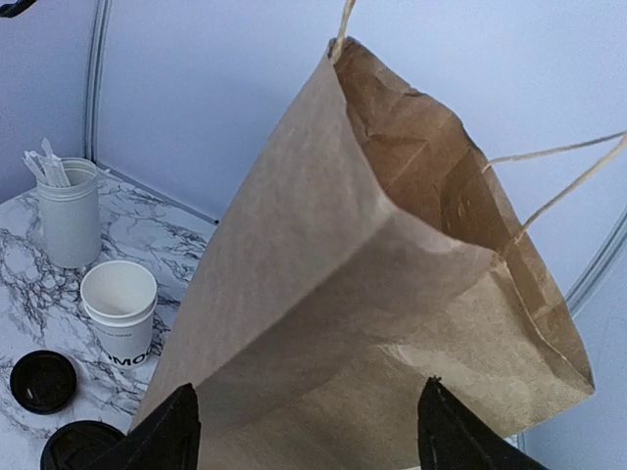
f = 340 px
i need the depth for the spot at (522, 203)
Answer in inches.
20.1in.
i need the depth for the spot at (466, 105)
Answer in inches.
19.0in.
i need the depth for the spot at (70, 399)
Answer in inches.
11.6in.
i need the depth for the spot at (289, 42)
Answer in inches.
20.9in.
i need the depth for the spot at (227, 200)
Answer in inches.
28.2in.
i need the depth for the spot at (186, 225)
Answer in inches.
26.4in.
